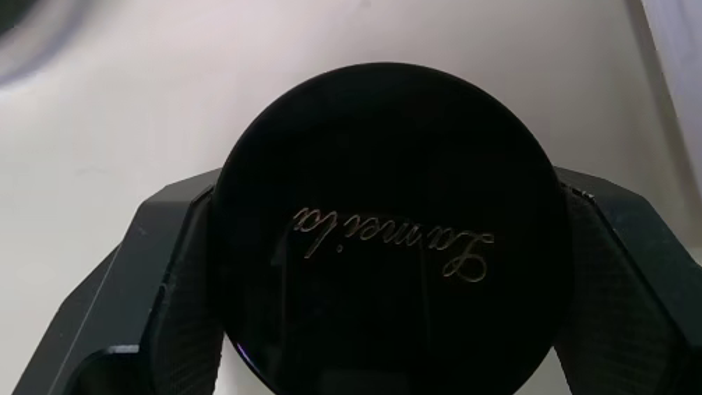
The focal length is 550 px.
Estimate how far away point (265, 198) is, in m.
0.07
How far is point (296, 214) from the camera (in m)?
0.07
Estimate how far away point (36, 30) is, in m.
0.11
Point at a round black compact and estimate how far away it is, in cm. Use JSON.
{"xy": [390, 272], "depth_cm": 7.2}
